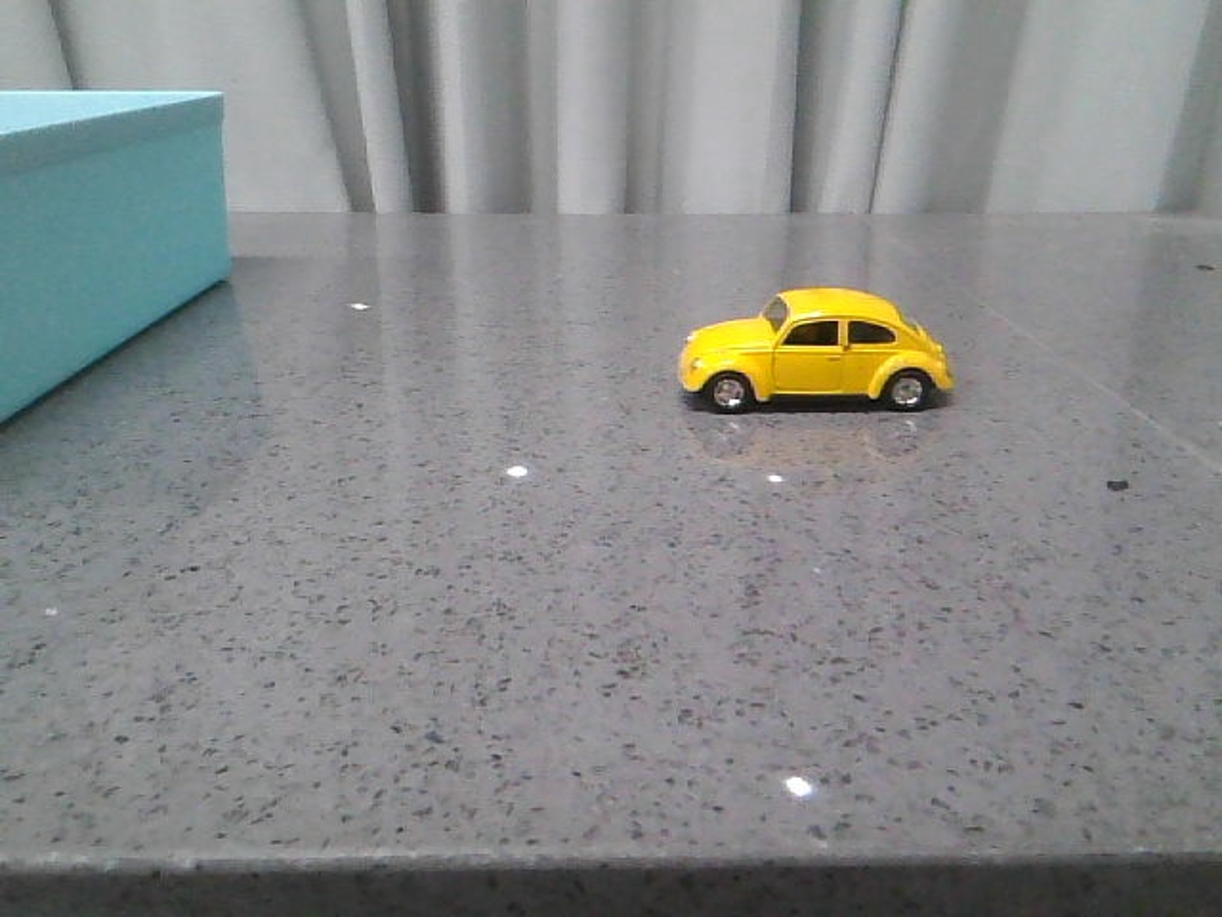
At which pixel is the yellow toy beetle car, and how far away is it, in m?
(825, 339), 0.354 m
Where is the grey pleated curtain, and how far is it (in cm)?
(335, 107), 78.9 cm
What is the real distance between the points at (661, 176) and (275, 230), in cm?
32.1
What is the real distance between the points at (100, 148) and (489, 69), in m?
0.405
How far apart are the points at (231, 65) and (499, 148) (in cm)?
20.7
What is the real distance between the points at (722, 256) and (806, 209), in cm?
8.5
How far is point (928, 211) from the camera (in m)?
0.766
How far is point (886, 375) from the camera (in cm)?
35.6
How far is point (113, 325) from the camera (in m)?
0.415
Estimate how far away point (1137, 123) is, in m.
0.740
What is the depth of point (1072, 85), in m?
0.760
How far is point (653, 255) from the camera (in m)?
0.843
